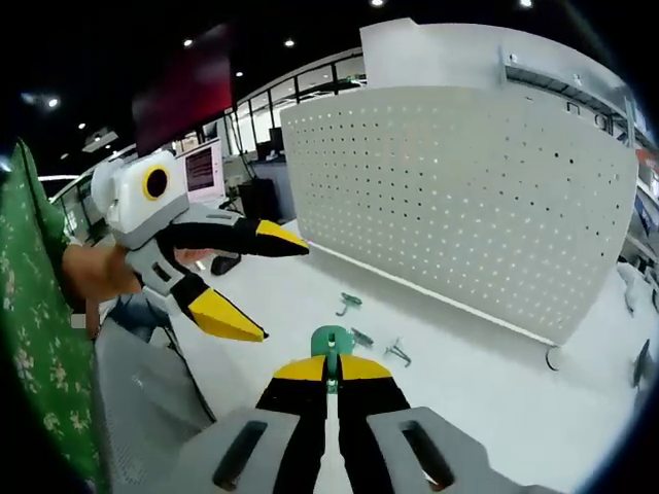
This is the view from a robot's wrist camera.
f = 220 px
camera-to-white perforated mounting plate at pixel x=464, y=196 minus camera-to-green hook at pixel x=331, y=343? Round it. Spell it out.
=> fourteen centimetres
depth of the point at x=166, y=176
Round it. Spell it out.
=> thirteen centimetres
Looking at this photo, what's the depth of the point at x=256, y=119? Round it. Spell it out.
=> four hundred seventy-nine centimetres
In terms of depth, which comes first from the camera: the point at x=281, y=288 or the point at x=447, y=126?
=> the point at x=447, y=126
